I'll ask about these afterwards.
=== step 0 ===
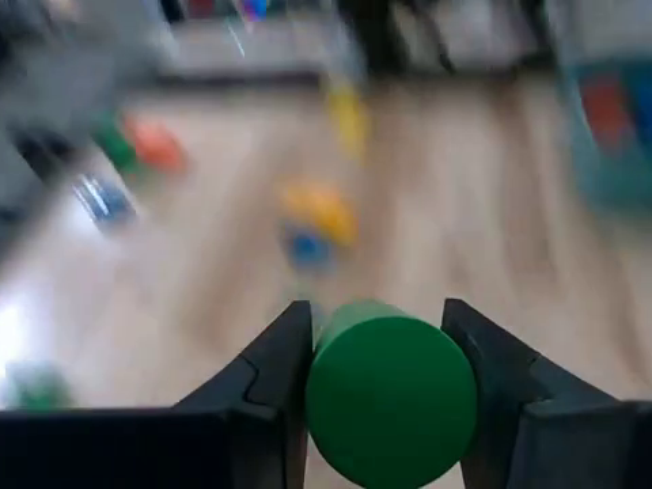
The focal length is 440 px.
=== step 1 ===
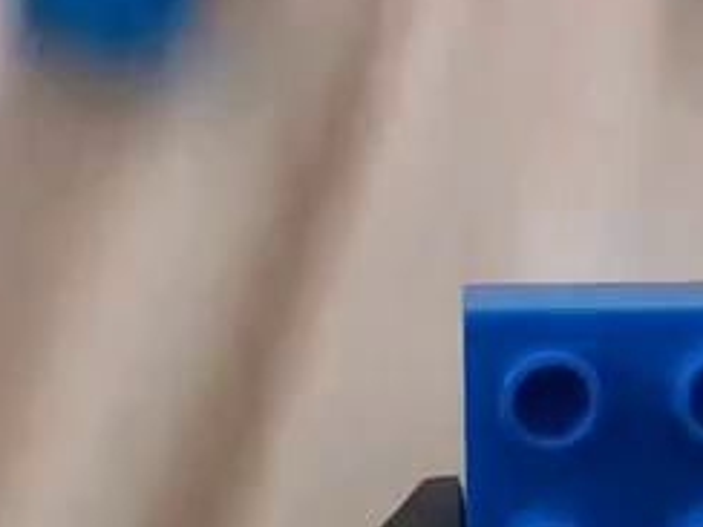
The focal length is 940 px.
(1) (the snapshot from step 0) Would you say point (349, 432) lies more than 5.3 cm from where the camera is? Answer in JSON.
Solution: {"value": true}
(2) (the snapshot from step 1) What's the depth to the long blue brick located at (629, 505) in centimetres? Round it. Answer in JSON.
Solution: {"value_cm": 8}
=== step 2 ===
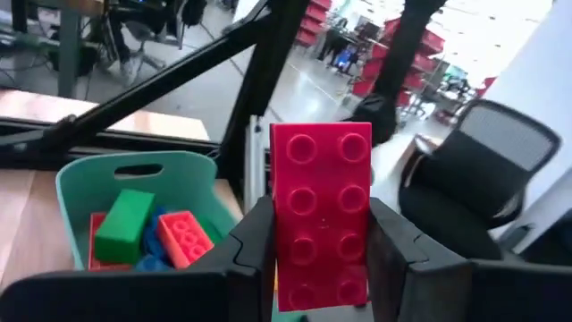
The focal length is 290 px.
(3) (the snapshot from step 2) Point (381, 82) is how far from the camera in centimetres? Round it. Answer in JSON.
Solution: {"value_cm": 52}
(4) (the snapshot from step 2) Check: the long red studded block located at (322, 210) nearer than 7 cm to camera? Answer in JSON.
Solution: {"value": false}
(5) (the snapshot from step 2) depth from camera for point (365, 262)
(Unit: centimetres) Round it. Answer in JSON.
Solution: {"value_cm": 9}
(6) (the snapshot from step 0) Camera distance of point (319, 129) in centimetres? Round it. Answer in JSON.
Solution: {"value_cm": 56}
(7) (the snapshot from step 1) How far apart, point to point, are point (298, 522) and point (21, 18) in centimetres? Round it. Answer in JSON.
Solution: {"value_cm": 13}
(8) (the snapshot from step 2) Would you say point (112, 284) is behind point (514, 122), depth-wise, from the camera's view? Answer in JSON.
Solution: {"value": false}
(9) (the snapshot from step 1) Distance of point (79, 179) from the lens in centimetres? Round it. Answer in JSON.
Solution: {"value_cm": 22}
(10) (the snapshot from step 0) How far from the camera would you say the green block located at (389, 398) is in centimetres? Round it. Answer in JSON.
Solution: {"value_cm": 8}
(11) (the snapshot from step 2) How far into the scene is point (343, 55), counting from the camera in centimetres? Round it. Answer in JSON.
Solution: {"value_cm": 410}
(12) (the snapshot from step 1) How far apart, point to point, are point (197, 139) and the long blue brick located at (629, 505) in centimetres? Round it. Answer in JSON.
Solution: {"value_cm": 15}
